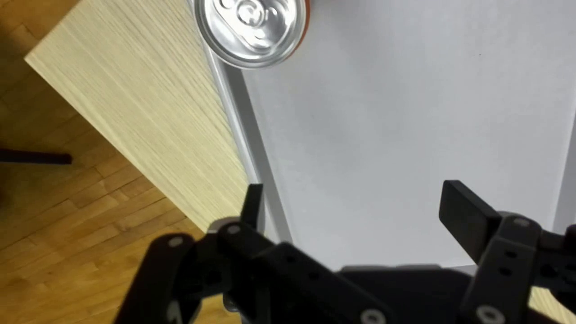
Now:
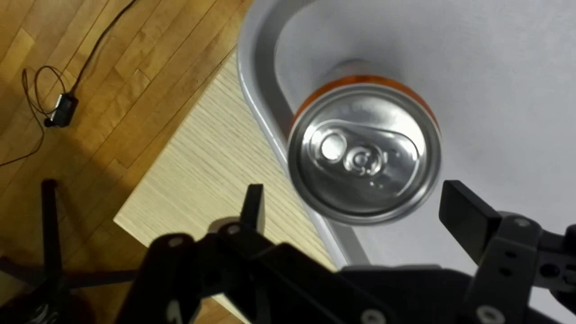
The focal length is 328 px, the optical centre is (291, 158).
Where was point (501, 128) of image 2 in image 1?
[380, 45]
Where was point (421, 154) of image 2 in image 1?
[292, 20]
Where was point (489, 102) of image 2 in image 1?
[376, 21]
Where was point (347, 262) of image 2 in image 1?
[242, 133]
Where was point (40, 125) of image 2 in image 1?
out of view
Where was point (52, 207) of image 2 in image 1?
out of view
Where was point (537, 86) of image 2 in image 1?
[411, 16]
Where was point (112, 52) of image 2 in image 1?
out of view
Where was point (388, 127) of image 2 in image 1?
out of view
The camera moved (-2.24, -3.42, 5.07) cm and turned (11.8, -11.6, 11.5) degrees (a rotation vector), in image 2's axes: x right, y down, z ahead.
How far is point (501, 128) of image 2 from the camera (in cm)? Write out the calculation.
In image 1: (380, 45)
Lens distortion: small
With the camera's turn undone = (380, 45) rotated by (-11.8, 11.6, -11.5) degrees = (430, 89)
Parallax in x = 430 − 501 = -71 px
Pixels from centre = 430 − 291 = 139 px
Depth = (focal length × move right − pixels from centre × move ahead) / parallax = (328 × (-2.24) − 139 × 5.07) / (-71) = (-734.72 − 704.73) / (-71) = -1439.45 / (-71) = 20.3 cm
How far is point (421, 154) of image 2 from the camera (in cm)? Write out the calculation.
In image 1: (292, 20)
Lens distortion: small
With the camera's turn undone = (292, 20) rotated by (-11.8, 11.6, -11.5) degrees = (337, 89)
Parallax in x = 337 − 421 = -84 px
Pixels from centre = 337 − 291 = 46 px
Depth = (focal length × move right − pixels from centre × move ahead) / parallax = (328 × (-2.24) − 46 × 5.07) / (-84) = (-734.72 − 233.22) / (-84) = -967.94 / (-84) = 11.5 cm
